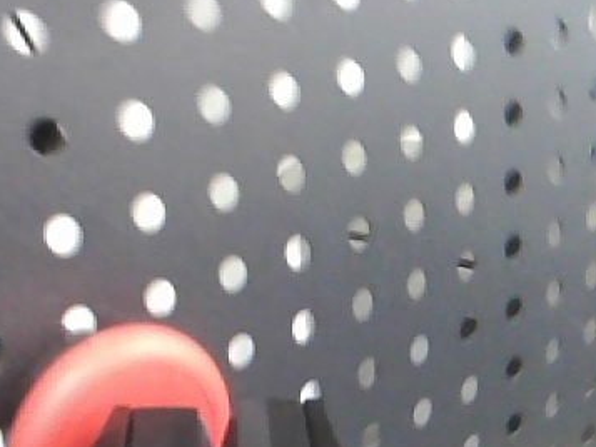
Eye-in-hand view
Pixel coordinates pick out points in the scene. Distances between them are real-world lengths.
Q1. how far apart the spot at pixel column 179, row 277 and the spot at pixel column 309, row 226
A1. 0.030 meters

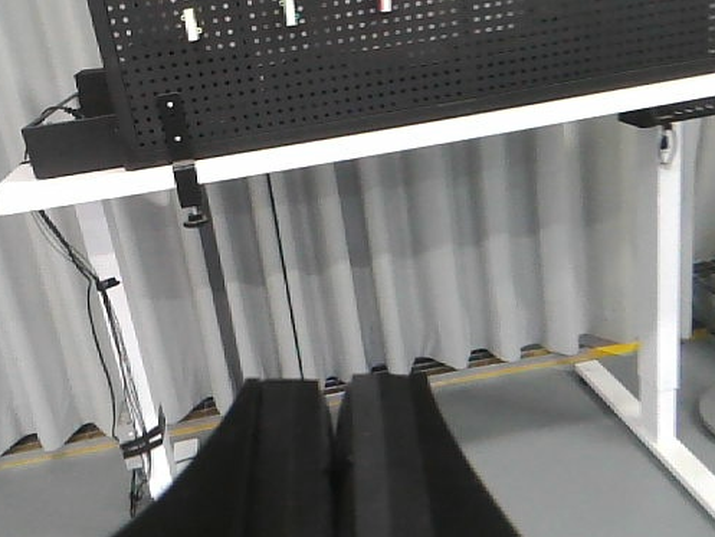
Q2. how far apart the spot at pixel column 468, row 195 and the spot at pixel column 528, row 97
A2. 0.805 meters

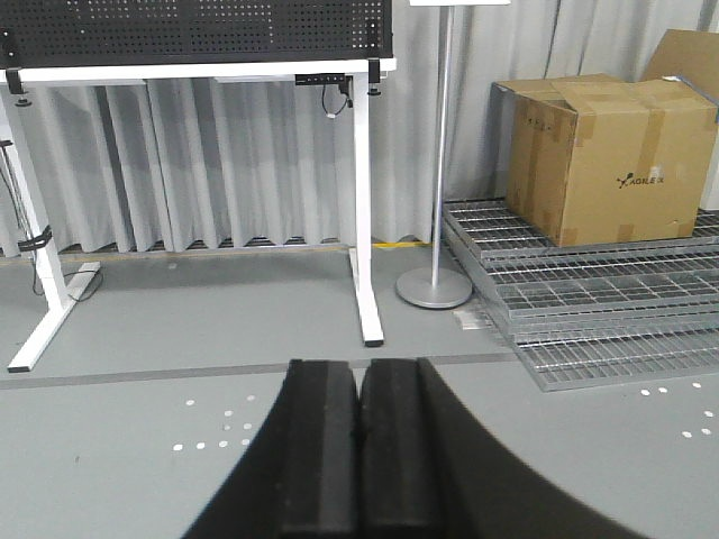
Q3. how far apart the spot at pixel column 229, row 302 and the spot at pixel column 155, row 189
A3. 0.574 meters

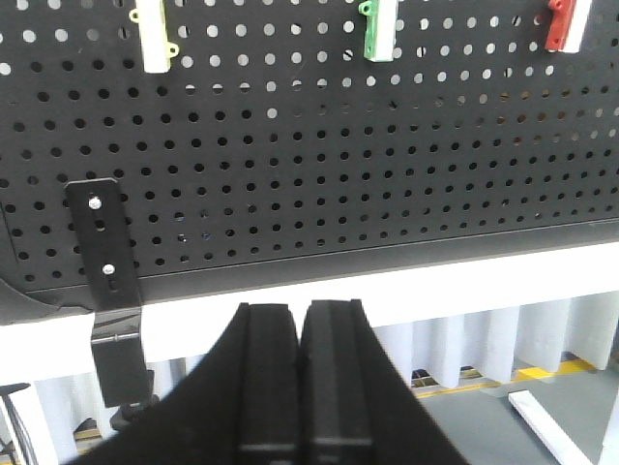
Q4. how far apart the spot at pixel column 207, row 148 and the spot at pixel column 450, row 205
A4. 0.178 meters

